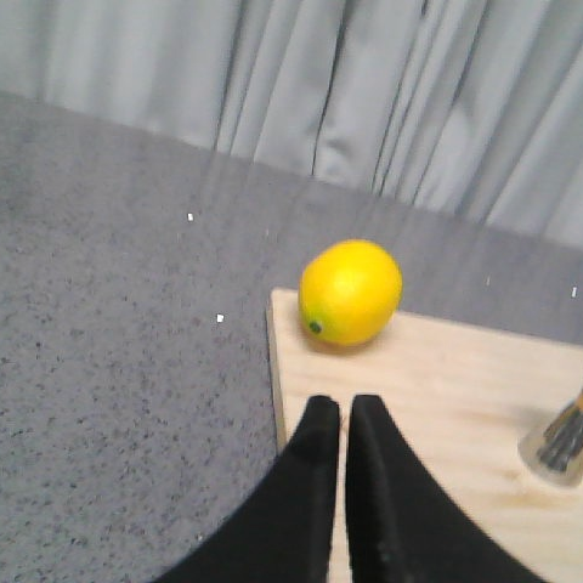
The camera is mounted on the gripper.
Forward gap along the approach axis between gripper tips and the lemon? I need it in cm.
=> 25 cm
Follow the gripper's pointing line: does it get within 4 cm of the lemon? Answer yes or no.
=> No
